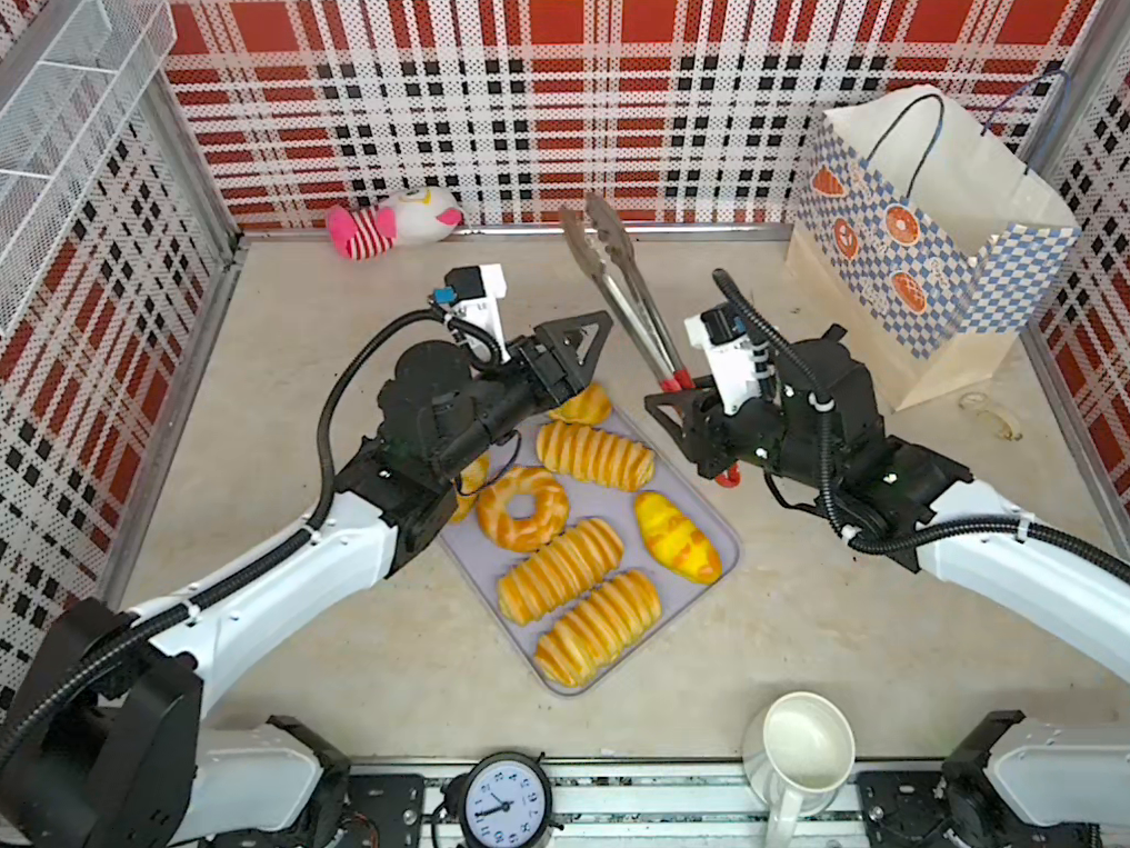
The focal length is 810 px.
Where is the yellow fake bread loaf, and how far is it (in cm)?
(673, 538), 89.2 cm
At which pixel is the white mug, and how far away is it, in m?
(800, 748), 0.789 m
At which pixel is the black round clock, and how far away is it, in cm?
(500, 815), 72.9 cm
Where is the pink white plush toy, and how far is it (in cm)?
(409, 216), 116.0 cm
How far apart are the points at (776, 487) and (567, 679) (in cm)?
29.5
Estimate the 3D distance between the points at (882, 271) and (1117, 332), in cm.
32.2
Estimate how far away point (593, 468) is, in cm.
94.3
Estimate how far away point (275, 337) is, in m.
1.125
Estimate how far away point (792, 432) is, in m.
0.634
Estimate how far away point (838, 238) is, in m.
1.025
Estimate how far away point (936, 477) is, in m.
0.586
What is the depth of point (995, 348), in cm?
100.4
